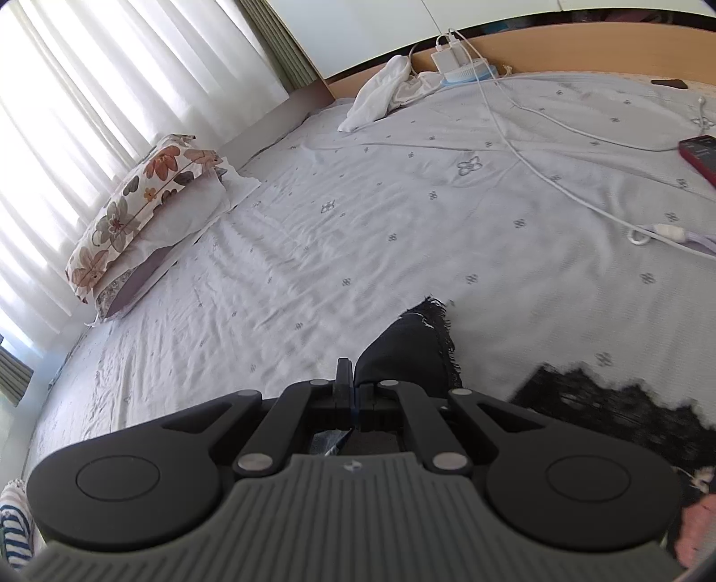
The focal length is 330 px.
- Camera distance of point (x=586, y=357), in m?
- 0.192 metres.
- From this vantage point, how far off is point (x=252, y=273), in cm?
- 59.9 centimetres.
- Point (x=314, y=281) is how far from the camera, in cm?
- 46.0 centimetres.
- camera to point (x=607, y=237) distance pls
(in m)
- 0.233 metres.
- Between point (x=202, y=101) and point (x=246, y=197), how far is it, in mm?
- 699 millimetres.
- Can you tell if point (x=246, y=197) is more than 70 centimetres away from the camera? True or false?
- True.
